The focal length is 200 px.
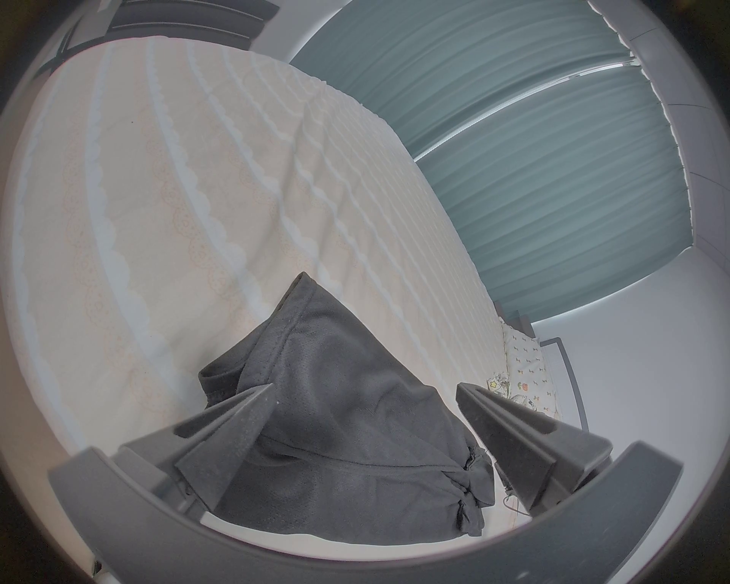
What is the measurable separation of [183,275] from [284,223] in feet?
0.353

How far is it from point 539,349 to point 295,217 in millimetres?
1886

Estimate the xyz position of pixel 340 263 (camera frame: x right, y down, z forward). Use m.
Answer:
(-0.028, -0.034, 0.231)

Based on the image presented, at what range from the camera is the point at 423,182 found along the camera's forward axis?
37.78 inches

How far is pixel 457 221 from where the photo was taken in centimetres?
143.4

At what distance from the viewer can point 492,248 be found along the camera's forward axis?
4.668 ft

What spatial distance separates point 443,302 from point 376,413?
1.155 feet

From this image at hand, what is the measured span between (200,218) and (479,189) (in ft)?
5.404

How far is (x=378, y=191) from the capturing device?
405 millimetres

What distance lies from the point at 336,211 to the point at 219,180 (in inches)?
5.93

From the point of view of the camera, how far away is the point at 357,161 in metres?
0.385

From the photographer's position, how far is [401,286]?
32.4cm

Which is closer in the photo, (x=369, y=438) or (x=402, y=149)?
(x=369, y=438)

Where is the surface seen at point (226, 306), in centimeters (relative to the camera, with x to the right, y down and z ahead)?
(-9.5, 1.0, 11.9)

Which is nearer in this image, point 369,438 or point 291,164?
point 369,438

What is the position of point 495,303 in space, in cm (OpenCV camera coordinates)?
(124.7, 10.4, 166.4)

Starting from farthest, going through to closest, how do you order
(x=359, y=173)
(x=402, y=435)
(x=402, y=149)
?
(x=402, y=149) → (x=359, y=173) → (x=402, y=435)

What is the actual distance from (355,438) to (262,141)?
334mm

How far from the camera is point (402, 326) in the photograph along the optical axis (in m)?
0.286

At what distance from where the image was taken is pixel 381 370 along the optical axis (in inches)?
7.77

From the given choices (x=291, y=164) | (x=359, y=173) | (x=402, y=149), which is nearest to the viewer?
(x=291, y=164)

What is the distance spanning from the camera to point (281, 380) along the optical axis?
115mm

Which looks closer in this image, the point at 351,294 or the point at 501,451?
the point at 501,451
